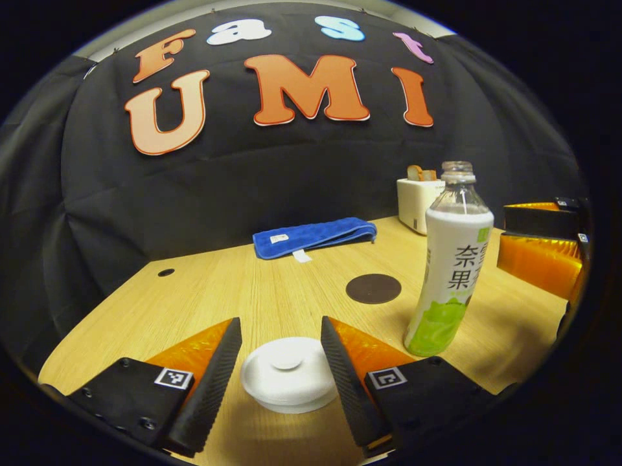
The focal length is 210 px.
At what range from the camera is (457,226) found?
12.3 cm

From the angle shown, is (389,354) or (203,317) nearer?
(389,354)

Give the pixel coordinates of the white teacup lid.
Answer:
(288, 375)

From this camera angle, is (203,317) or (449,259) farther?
(203,317)

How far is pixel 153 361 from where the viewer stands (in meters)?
0.064

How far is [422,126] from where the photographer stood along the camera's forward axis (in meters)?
0.573

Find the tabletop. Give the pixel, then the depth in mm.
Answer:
(265, 290), 395 mm

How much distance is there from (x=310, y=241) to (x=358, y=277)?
0.729ft

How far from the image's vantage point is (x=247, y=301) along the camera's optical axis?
14.07 inches

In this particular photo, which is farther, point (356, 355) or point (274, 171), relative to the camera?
point (274, 171)

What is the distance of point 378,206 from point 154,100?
0.887 m

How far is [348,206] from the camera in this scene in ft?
2.240

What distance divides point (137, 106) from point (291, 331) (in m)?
0.854

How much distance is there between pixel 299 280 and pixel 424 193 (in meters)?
0.399

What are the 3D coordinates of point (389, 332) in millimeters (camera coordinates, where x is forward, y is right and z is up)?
(231, 108, -146)

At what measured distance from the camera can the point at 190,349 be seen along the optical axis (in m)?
0.086

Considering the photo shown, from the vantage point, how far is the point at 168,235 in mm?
580

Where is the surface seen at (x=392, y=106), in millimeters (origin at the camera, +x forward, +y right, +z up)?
(567, 311, 506)

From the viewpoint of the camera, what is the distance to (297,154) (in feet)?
1.897
